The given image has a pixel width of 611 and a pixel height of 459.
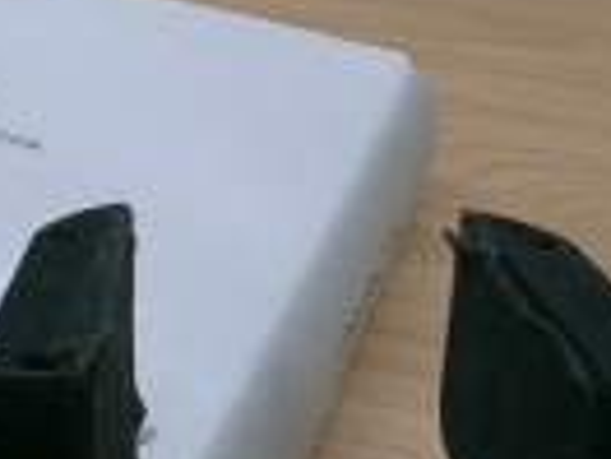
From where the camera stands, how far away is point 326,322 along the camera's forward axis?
0.161 m

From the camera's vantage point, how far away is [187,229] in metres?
0.162

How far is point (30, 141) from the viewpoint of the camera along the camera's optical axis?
0.577 ft

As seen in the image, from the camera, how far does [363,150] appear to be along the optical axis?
0.184 meters

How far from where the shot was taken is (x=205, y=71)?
199 millimetres

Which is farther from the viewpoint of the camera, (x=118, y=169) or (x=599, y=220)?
(x=599, y=220)

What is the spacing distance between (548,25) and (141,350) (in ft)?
0.697

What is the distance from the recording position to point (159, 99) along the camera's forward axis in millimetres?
190

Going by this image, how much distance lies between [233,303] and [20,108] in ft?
0.205

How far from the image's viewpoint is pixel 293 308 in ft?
0.503

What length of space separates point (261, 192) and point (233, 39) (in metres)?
0.051

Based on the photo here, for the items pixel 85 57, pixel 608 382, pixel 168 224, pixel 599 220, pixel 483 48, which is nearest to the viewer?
pixel 608 382

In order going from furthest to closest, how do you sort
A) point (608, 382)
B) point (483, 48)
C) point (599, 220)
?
point (483, 48)
point (599, 220)
point (608, 382)

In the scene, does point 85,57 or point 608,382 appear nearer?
point 608,382

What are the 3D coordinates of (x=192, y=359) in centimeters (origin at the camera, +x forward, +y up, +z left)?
(14.2, -1.8, 1.6)

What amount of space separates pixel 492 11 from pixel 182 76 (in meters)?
0.151

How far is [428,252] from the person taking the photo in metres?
0.224

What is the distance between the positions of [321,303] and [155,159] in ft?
0.134

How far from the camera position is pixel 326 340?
161 millimetres

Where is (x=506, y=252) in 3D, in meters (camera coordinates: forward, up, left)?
(0.092, -0.002, -0.018)

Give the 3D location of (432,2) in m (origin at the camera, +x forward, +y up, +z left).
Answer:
(0.319, 0.070, -0.038)

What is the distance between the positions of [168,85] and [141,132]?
0.017 meters

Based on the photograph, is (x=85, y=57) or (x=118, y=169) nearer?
(x=118, y=169)
